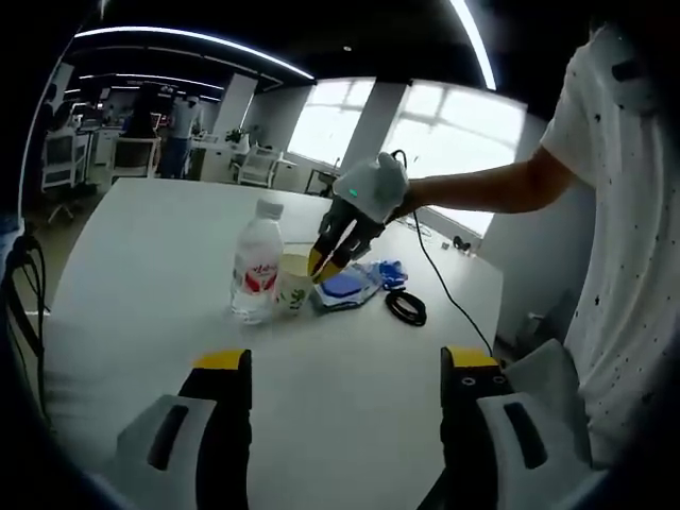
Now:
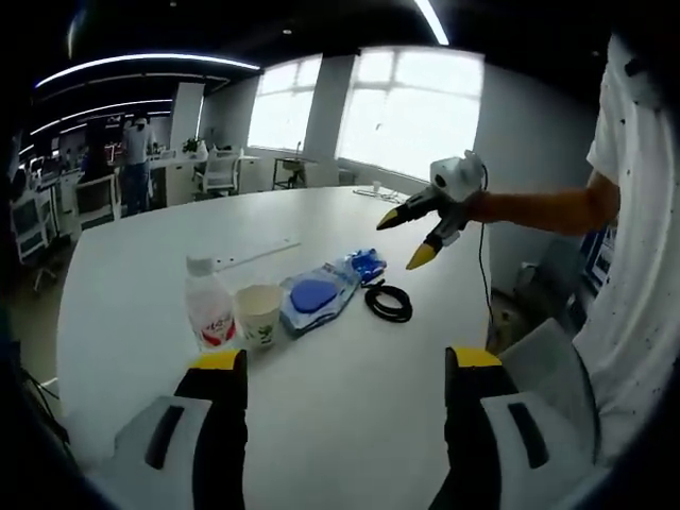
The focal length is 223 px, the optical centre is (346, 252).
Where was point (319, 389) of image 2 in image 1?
[336, 360]
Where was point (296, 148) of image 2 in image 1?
[334, 163]
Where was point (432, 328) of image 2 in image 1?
[443, 337]
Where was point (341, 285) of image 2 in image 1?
[366, 282]
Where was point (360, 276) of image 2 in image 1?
[384, 280]
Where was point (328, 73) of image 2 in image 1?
[378, 98]
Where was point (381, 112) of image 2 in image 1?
[422, 145]
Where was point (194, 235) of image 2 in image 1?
[234, 210]
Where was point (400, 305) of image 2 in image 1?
[416, 311]
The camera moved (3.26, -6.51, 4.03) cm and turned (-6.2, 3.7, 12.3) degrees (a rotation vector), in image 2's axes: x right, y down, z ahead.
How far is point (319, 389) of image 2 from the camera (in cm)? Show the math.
Same point in image 1: (336, 360)
Lens distortion: too large to triangulate
Depth: about 26.2 cm
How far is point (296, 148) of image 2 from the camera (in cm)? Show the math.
Same point in image 1: (334, 163)
Lens distortion: too large to triangulate
Depth: about 319.9 cm
